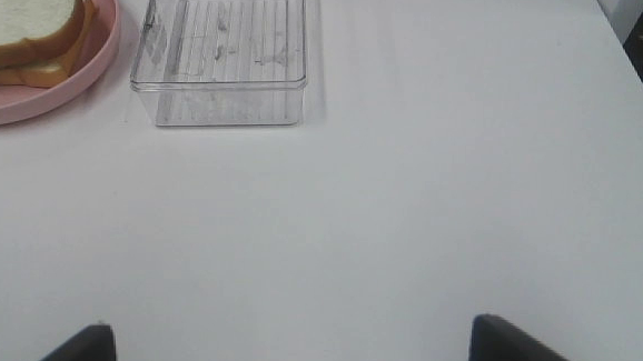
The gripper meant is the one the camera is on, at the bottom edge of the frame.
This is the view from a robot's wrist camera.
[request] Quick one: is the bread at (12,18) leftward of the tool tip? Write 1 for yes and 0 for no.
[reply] 1
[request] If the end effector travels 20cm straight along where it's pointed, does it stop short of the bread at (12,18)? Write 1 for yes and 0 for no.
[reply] 1
